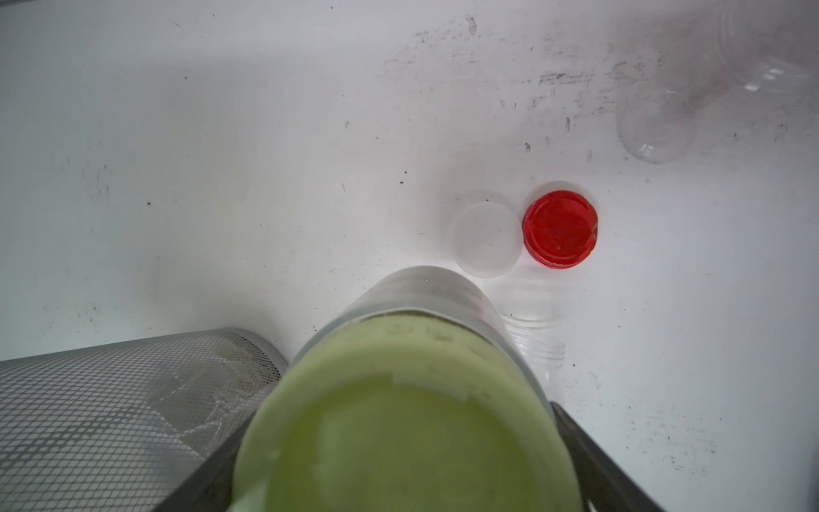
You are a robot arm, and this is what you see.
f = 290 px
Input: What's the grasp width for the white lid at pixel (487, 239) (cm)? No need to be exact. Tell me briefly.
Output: My estimate is 7 centimetres.
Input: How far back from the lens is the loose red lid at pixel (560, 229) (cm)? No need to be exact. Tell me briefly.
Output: The loose red lid at pixel (560, 229) sits about 25 centimetres away.
